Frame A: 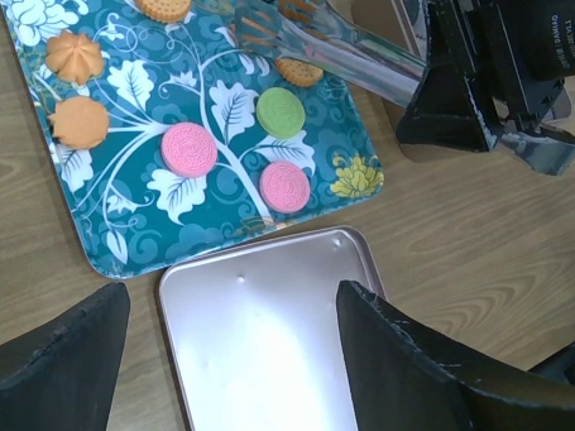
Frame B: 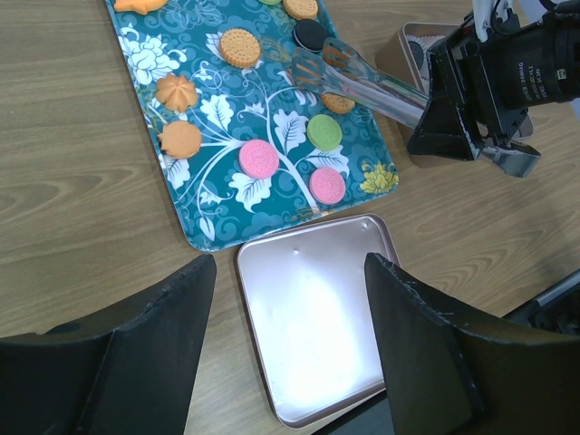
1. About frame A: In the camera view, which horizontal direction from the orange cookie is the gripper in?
right
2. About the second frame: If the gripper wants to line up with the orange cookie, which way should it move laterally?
left
